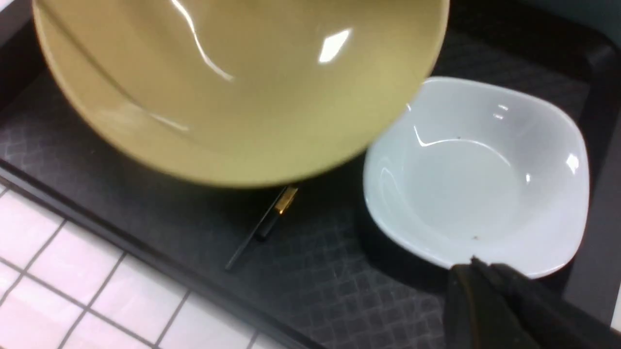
From where the picture was taken, point x=174, y=91 is about 0.25 m away.
From the lens, point x=65, y=199 is about 0.28 m away.
In this image, the depth of point x=203, y=74 is roughly 0.26 m.
The distance from the camera to point x=593, y=242 is 0.25 m.
The camera is separated from point x=467, y=179 by 0.29 m.
The camera sees point x=345, y=18 at a depth of 0.26 m.
Point x=341, y=99 and point x=593, y=242 sit about 0.16 m from each other.
